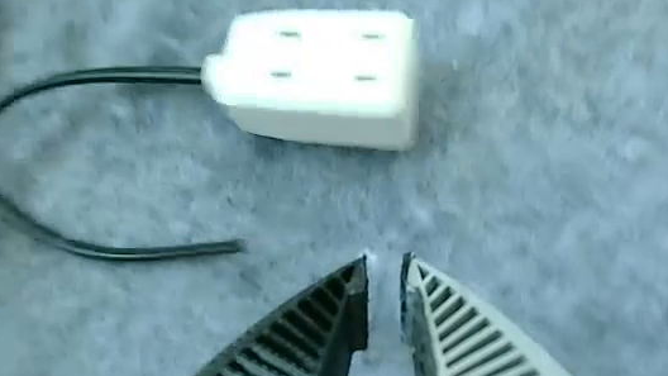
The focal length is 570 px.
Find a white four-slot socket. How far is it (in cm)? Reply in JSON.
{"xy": [320, 79], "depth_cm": 14.4}
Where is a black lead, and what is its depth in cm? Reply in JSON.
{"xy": [98, 76], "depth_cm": 17.1}
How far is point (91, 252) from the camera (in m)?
0.168
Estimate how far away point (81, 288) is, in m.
0.170
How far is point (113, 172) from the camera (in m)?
0.174
